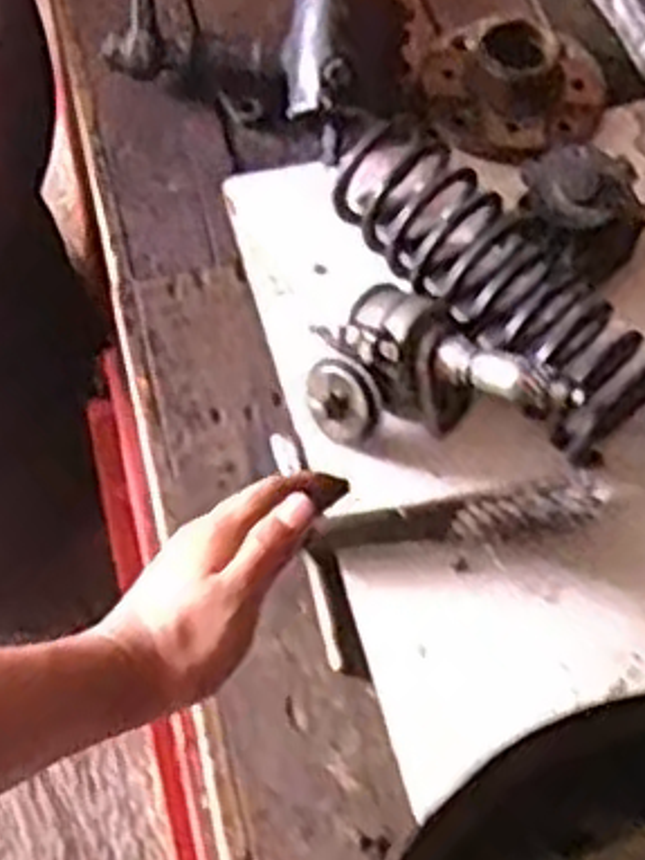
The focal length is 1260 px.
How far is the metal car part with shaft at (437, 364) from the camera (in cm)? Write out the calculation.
Opposite edges: (309, 413), (562, 382)
Actual span across the line of sight: about 16.7 cm
Apparent span = sqrt((562 - 309)^2 + (413 - 382)^2) = 255 px
Depth = focal length * actual span / apparent span = 1260 * 16.7 / 255 = 82.5 cm
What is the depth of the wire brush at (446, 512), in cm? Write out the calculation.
Opposite edges: (307, 547), (612, 494)
Actual span across the line of sight: about 19.5 cm
Apparent span = sqrt((612 - 307)^2 + (547 - 494)^2) = 310 px
Depth = focal length * actual span / apparent span = 1260 * 19.5 / 310 = 79.3 cm
